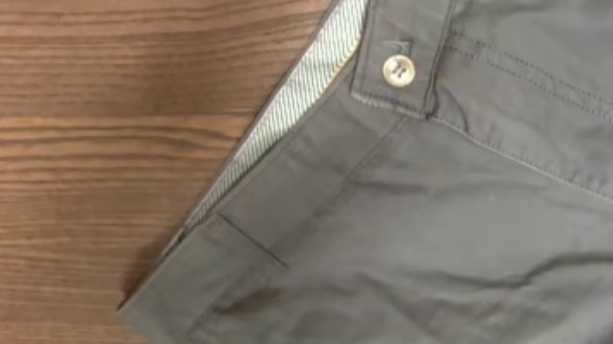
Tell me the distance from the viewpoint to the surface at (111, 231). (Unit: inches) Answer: roughly 12.1 inches
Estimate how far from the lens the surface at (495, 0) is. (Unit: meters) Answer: roughly 0.271 meters
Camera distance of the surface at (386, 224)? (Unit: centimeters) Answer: roughly 30.0 centimeters
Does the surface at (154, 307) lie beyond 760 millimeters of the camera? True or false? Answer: false
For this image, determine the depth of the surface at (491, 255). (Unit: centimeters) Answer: roughly 30.1 centimeters
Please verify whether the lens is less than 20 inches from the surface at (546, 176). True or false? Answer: true
